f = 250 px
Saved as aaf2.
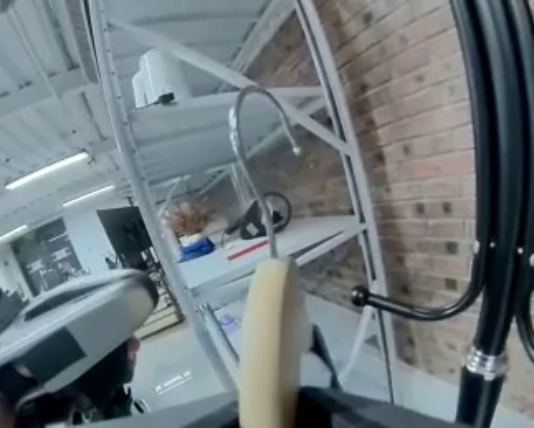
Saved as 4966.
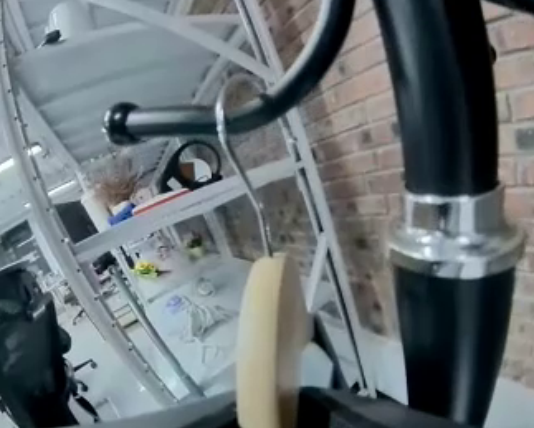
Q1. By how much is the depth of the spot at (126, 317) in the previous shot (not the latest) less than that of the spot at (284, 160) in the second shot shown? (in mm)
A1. 545 millimetres

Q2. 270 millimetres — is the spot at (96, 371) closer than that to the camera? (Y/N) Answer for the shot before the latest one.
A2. Y

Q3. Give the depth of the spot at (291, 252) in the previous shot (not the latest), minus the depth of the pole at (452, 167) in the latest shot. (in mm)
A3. 594 millimetres

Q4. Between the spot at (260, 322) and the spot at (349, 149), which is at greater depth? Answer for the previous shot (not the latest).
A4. the spot at (349, 149)

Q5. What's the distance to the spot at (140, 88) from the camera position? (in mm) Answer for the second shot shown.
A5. 770 millimetres

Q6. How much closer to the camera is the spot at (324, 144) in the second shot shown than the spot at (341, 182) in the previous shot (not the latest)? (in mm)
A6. 219 millimetres

